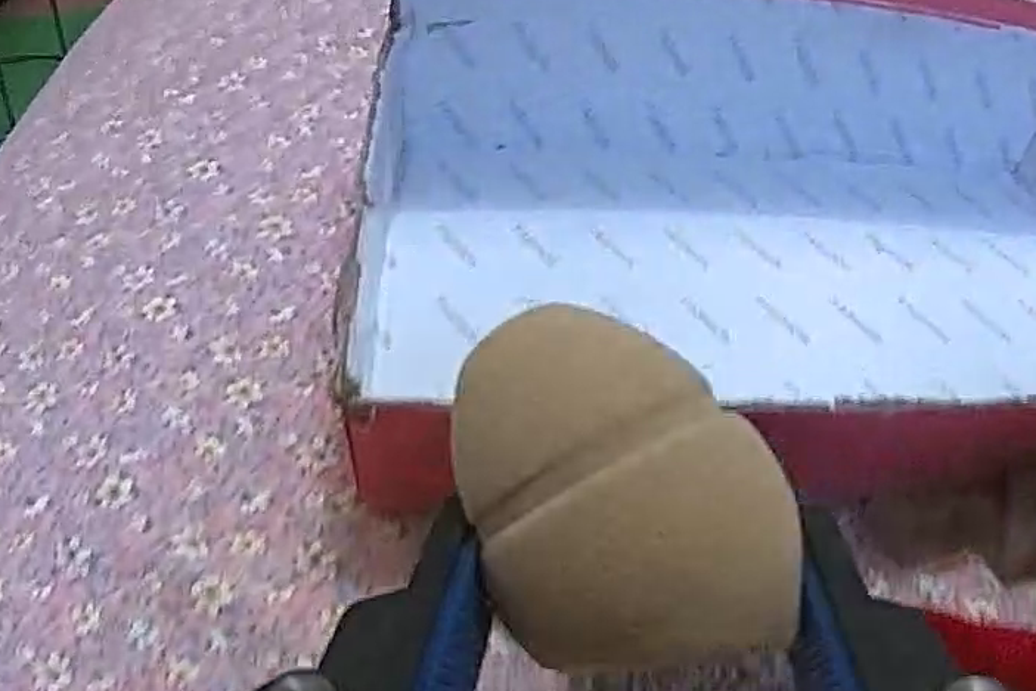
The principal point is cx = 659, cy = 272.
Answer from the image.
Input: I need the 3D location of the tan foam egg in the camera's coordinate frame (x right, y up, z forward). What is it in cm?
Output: (0.1, -2.4, 9.9)
